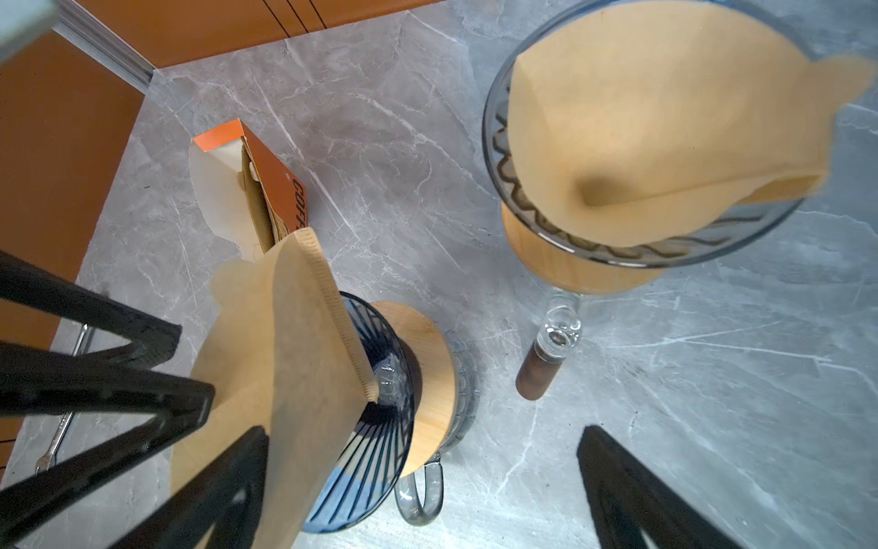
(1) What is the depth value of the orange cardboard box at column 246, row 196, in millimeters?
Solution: 311 mm.
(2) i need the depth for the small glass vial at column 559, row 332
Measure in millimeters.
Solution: 173 mm.
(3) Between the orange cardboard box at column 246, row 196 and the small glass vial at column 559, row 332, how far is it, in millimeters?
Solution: 309 mm.
